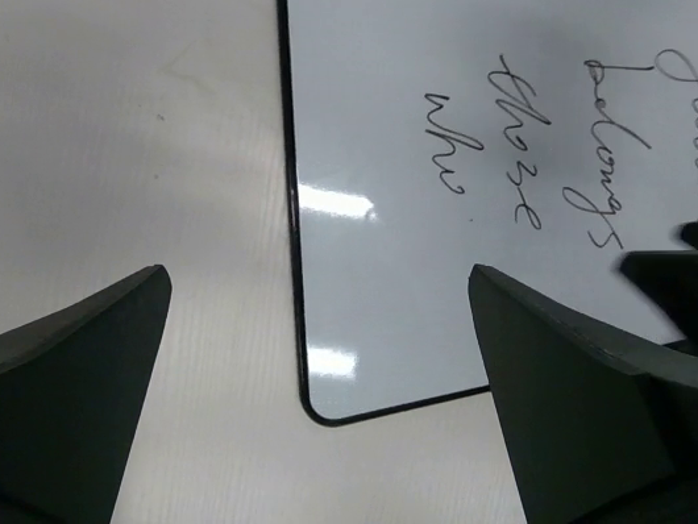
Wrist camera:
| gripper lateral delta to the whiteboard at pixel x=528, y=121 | 14.5 centimeters to the right |
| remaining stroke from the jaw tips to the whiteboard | 19.7 centimeters |
